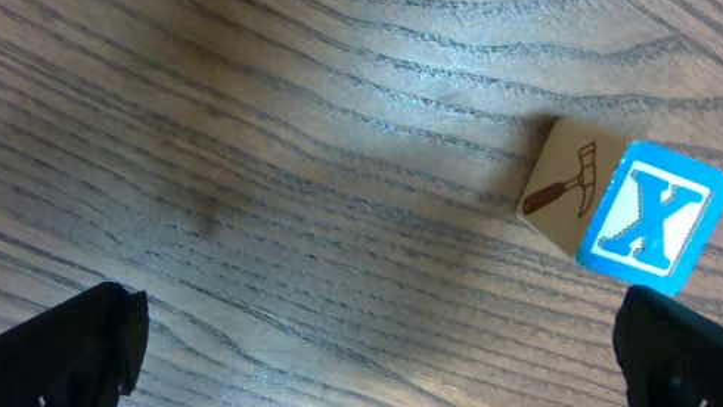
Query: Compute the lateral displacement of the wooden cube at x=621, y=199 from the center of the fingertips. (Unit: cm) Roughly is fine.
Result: 6 centimeters right or so.
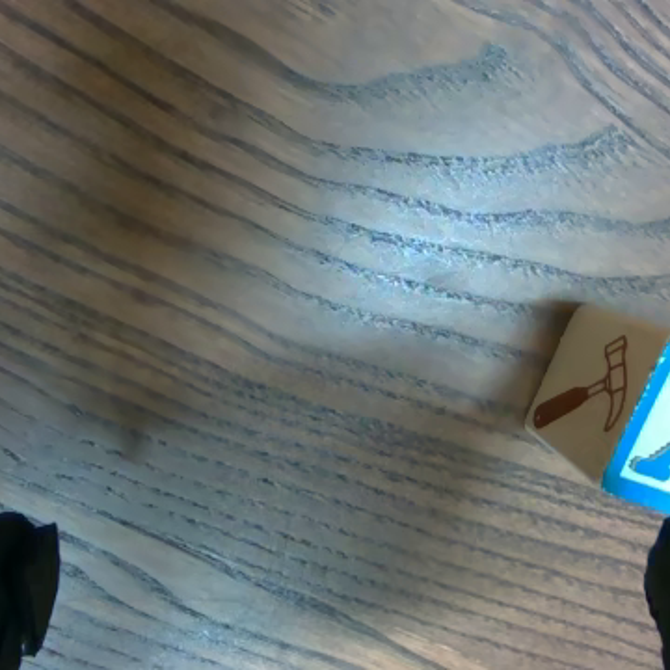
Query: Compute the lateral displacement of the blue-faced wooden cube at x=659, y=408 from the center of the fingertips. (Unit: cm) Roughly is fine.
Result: 6 centimeters right or so.
